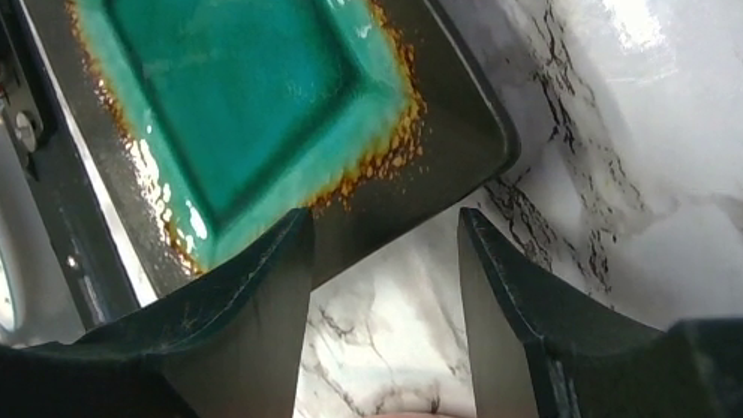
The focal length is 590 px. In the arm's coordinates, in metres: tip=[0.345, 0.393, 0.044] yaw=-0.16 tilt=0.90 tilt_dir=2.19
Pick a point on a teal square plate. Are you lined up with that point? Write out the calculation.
Teal square plate: at (252, 51)
Going straight down, the gripper lands at: (388, 221)
Offset right in the image: about -0.072 m
Offset up in the image: about 0.037 m
Image right, in the arm's axes = (cos(yaw), sin(yaw)) = (cos(-0.16), sin(-0.16)) = (0.987, -0.159)
Image up, in the arm's axes = (-sin(yaw), cos(yaw)) = (0.159, 0.987)
Move = offset right * image right + offset up * image up = -0.072 * (0.987, -0.159) + 0.037 * (0.159, 0.987) = (-0.065, 0.048) m
Target = tip + move = (0.345, 0.393) + (-0.065, 0.048) = (0.280, 0.441) m
Length of the move = sqrt((-0.065)^2 + 0.048^2) = 0.081 m
Lined up (within 0.02 m)? 0.081 >= 0.02, so no
